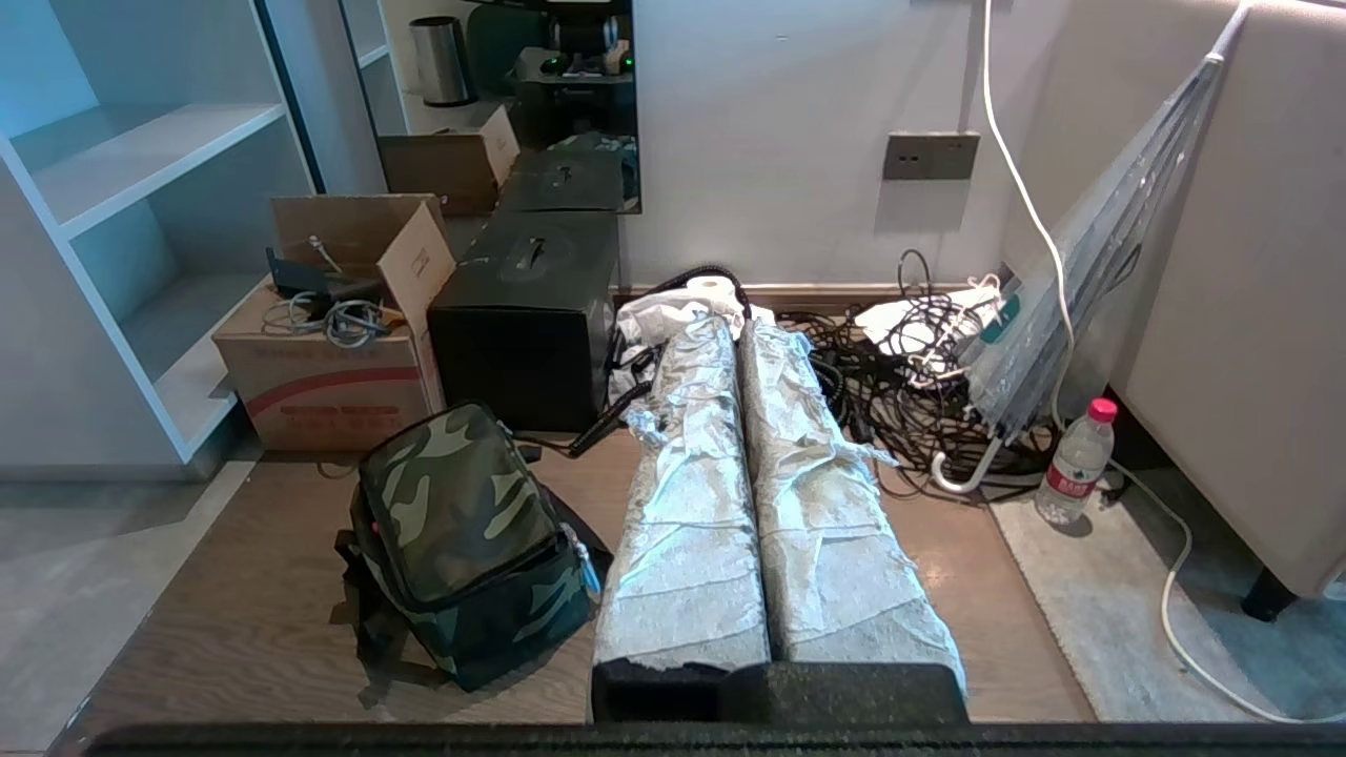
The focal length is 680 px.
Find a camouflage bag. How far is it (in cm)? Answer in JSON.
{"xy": [474, 564], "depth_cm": 75.0}
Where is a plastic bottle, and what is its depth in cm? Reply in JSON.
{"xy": [1086, 443], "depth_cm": 92.2}
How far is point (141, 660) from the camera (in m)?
0.835
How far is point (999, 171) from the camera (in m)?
1.309
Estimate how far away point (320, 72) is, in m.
1.182
